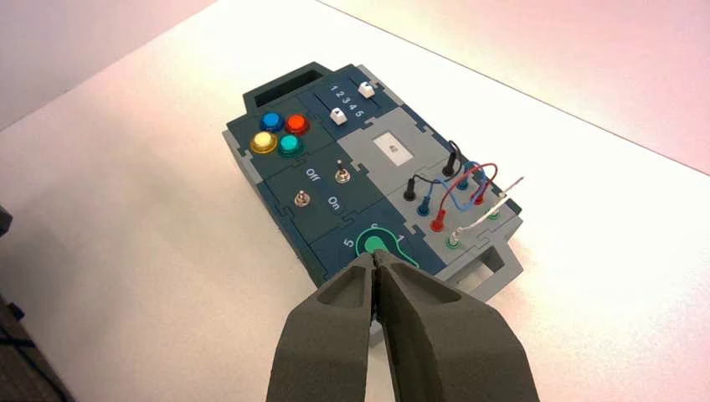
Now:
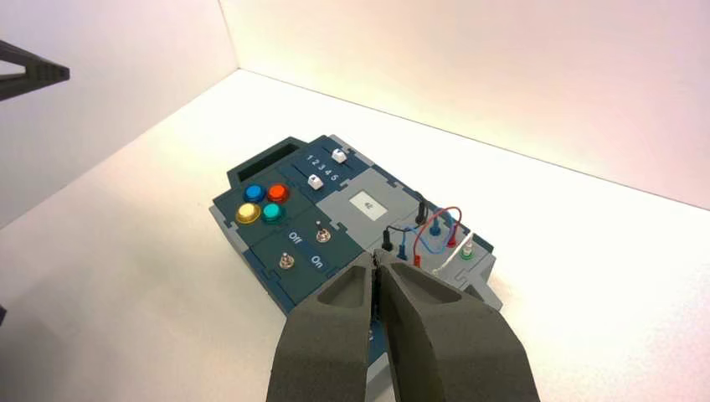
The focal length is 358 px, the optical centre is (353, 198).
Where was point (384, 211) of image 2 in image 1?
[410, 157]
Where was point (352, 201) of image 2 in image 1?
[376, 142]
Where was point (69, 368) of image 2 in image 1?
[78, 279]
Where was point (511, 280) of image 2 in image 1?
[529, 243]
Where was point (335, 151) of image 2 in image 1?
[362, 84]
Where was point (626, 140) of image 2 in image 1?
[685, 107]
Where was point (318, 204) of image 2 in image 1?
[339, 141]
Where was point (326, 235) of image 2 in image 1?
[346, 176]
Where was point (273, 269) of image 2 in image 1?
[287, 205]
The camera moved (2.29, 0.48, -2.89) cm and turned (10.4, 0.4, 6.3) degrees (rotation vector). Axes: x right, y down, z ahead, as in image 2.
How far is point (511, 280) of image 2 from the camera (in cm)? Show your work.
Same point in image 1: (529, 243)
Lens distortion: small
Corrected for the turn = (529, 243) rotated by (-10.4, -0.4, -6.3) degrees = (540, 290)
Parallax in x = 540 - 511 = 29 px
Pixels from centre = 540 - 353 = 187 px
Depth = (focal length * move right - pixels from centre * move ahead) / parallax = (358 * 2.29 - 187 * (-2.89)) / 29 = (819.82 - (-540.43)) / 29 = 1360.25 / 29 = 46.9 cm
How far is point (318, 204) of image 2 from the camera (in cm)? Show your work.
Same point in image 1: (339, 141)
Lens distortion: small
Corrected for the turn = (339, 141) rotated by (-10.4, -0.4, -6.3) degrees = (334, 208)
Parallax in x = 334 - 318 = 16 px
Pixels from centre = 334 - 353 = -19 px
Depth = (focal length * move right - pixels from centre * move ahead) / parallax = (358 * 2.29 - (-19) * (-2.89)) / 16 = (819.82 - 54.91) / 16 = 764.91 / 16 = 47.8 cm
